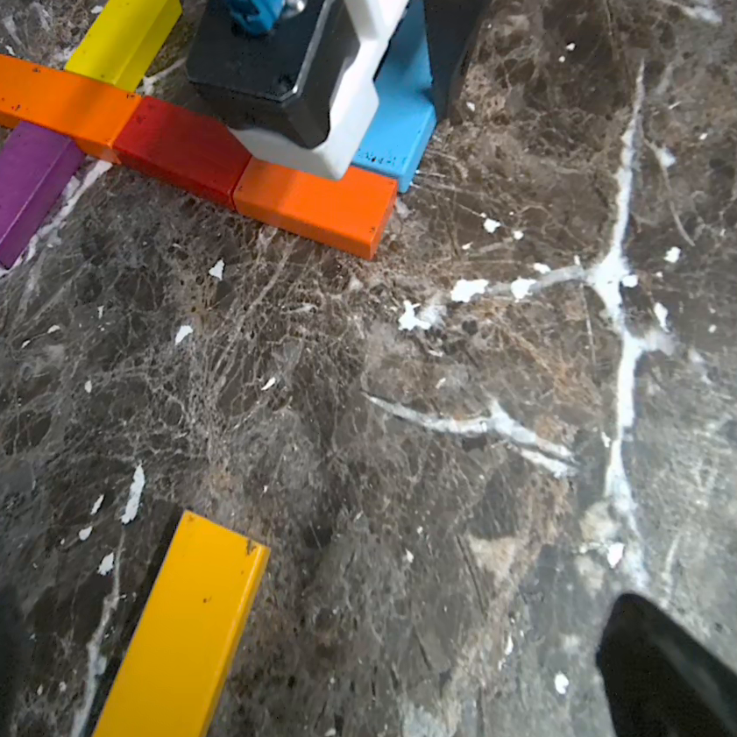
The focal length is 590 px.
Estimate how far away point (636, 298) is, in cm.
21.6
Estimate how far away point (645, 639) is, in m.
0.083
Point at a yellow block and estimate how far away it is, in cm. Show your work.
Position in the image: (159, 706)
Endpoints: (120, 669), (215, 707)
Size in the image = √((215 − 120)² + (707 − 669)²) = 102 px
Actual size ≈ 3.0 cm
Depth = focal length × actual size / size in the image = 590 × 3.0 / 102 = 17.4 cm
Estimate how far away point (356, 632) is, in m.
0.186
